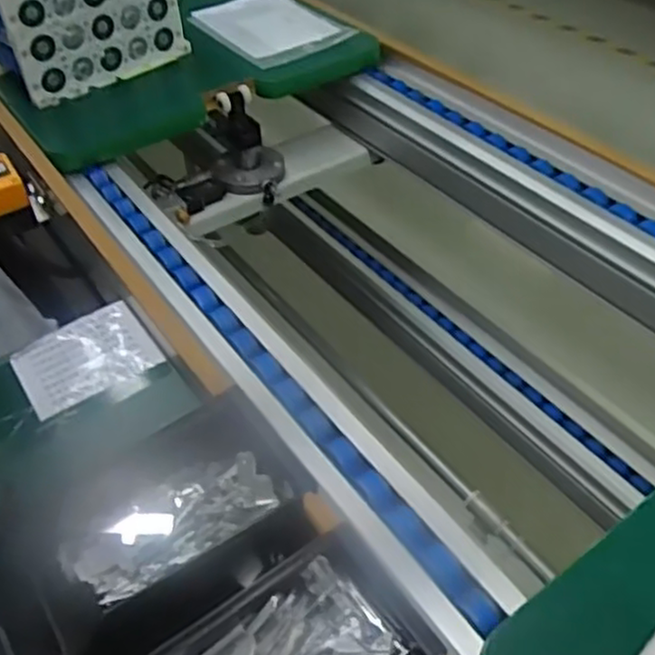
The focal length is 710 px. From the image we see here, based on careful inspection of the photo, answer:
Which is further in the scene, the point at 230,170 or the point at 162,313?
the point at 230,170

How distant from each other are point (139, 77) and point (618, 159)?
25.25 inches

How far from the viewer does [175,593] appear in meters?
0.442

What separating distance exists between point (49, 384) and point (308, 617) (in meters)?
0.332

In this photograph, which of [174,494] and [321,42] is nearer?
[174,494]

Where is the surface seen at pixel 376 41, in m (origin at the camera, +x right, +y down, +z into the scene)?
(0.073, -0.421, 1.033)

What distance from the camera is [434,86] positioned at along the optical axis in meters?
0.954

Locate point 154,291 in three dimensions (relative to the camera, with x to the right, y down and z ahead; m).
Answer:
(-0.165, -0.034, 0.679)

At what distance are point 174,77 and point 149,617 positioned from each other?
804 millimetres

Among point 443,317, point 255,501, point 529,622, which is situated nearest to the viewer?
point 529,622

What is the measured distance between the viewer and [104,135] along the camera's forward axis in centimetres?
97.6

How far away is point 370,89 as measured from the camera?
979 mm

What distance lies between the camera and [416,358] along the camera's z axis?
120.6cm

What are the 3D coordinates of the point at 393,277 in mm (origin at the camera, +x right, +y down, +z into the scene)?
(118, -90, 1255)

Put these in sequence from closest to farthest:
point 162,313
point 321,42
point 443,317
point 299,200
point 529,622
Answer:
point 529,622
point 162,313
point 321,42
point 443,317
point 299,200

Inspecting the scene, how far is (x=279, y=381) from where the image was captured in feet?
1.969

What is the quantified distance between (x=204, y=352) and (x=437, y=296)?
672mm

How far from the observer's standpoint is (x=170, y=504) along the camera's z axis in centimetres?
50.7

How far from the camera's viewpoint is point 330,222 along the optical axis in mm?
1315

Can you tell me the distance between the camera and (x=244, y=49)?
978 millimetres

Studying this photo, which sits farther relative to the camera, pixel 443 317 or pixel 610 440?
pixel 443 317

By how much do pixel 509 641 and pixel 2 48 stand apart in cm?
93.0

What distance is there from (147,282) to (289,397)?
0.658 ft
